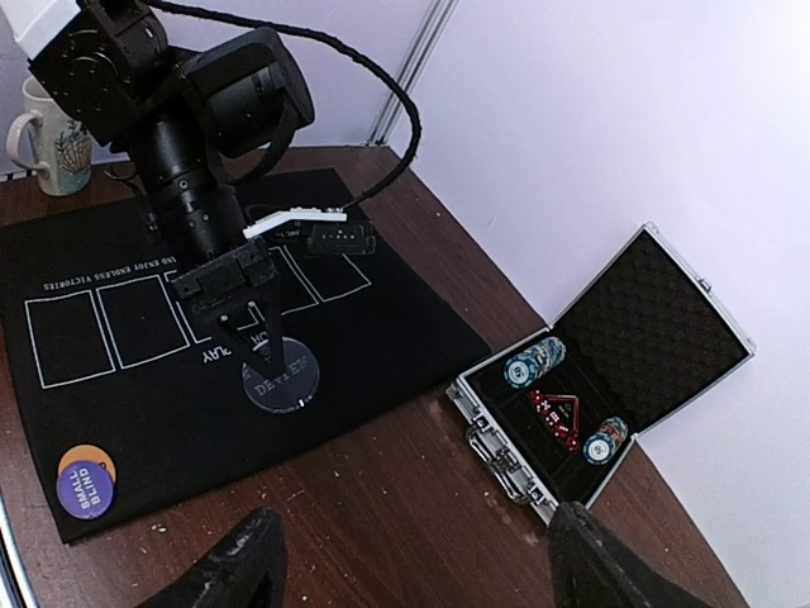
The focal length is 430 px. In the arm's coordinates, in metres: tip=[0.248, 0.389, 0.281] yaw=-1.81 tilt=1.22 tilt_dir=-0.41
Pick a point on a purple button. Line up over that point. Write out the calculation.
Purple button: pixel (85, 488)
Going straight down, the gripper lands at: (271, 596)
Gap right in the image ≈ -0.156 m
Gap up in the image ≈ 0.042 m
Image right, in the arm's axes = (cos(yaw), sin(yaw)) = (cos(-1.81), sin(-1.81)) = (-0.237, -0.972)
Image up, in the arm's axes = (-sin(yaw), cos(yaw)) = (0.972, -0.237)
Move = gap right × image right + gap up × image up = -0.156 × (-0.237, -0.972) + 0.042 × (0.972, -0.237) = (0.078, 0.142) m
Target = tip + move = (0.248, 0.389) + (0.078, 0.142) = (0.326, 0.531) m
Length of the move = √(0.078² + 0.142²) = 0.162 m
Lined up already (within 0.02 m)? 0.162 ≥ 0.02, so no
